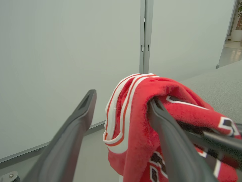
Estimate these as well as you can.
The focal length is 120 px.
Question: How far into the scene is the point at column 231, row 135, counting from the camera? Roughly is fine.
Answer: 9cm

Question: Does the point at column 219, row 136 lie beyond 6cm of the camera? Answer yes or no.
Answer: Yes

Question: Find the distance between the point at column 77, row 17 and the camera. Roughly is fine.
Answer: 48cm

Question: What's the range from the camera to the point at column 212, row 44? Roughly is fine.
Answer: 105cm

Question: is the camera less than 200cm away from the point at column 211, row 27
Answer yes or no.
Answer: Yes

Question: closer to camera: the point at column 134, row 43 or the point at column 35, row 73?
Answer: The point at column 35, row 73

